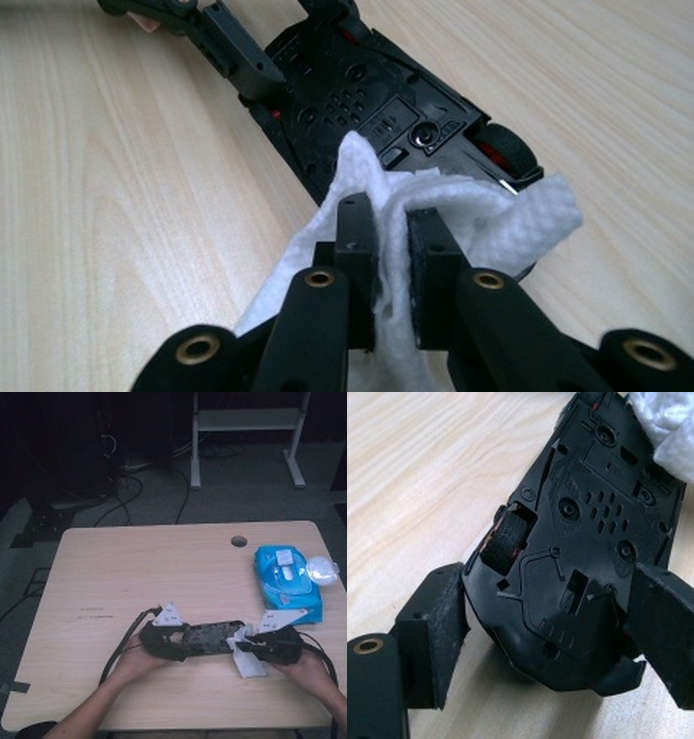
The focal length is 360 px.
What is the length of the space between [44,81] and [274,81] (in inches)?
6.22

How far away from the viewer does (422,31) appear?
0.758 ft

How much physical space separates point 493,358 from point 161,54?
242mm

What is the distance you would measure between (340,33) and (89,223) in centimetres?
14.0

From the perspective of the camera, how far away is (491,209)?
0.310ft

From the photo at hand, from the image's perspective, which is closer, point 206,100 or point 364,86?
point 364,86

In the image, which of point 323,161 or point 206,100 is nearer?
point 323,161

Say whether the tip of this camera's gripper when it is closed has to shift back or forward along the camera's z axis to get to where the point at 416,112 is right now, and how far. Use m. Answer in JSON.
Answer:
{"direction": "forward", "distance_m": 0.024}

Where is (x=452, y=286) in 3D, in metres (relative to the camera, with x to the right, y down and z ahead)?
(0.022, 0.019, 0.073)

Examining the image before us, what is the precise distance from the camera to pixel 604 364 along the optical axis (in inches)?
2.06

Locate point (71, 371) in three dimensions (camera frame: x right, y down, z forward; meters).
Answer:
(-0.098, 0.063, 0.126)

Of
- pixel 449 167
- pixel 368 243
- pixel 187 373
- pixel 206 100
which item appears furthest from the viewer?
pixel 206 100

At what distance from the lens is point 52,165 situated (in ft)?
0.57

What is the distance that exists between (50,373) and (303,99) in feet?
0.46

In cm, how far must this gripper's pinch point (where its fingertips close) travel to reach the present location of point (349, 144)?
2.4

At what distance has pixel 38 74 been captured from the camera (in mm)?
208

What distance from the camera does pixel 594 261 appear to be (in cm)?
14.9

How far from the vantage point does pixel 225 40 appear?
142mm

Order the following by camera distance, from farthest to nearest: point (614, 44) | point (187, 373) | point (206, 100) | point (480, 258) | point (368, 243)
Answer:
point (614, 44) → point (206, 100) → point (480, 258) → point (368, 243) → point (187, 373)

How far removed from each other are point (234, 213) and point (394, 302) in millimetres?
101

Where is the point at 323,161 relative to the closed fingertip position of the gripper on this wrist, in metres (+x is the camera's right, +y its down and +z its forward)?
(-0.018, -0.020, 0.028)

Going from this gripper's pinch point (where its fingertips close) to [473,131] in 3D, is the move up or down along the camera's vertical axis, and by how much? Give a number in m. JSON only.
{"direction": "up", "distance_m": 0.030}

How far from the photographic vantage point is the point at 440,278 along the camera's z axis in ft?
0.24

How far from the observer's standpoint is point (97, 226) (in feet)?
0.51

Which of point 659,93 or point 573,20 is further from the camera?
point 573,20

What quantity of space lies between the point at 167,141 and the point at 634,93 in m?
0.26

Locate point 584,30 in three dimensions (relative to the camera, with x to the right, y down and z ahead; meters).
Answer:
(0.157, -0.109, 0.232)
